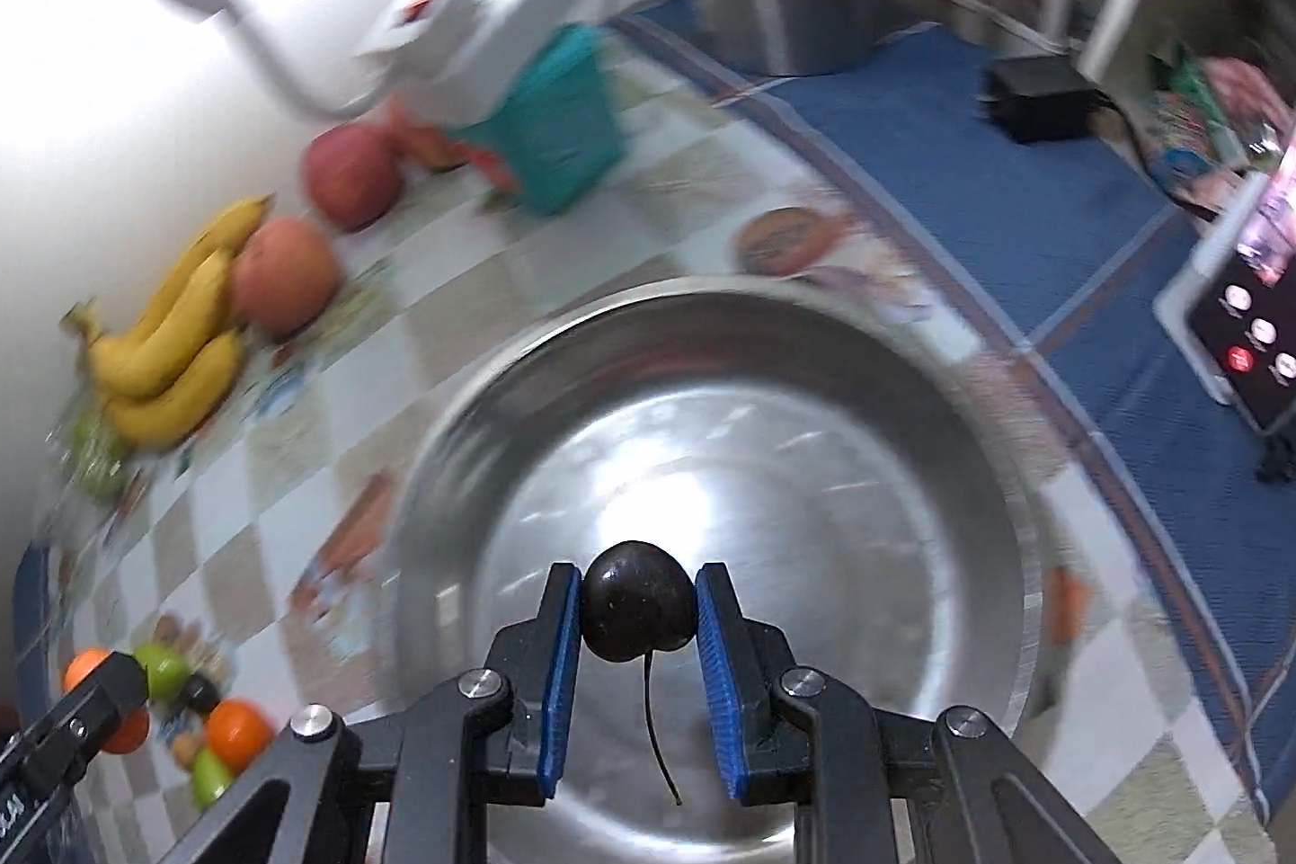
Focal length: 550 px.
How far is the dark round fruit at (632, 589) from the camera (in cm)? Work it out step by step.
Actual span ≈ 2.4 cm
Edges: (622, 543), (647, 653)
Span in pixels = √((647 - 622)² + (653 - 543)²) = 113 px
Distance from the camera = focal length × actual span / span in pixels = 550 × 2.4 / 113 = 11.7 cm
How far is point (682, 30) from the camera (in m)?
0.33
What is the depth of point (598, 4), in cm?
34.8
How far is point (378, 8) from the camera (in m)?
0.28
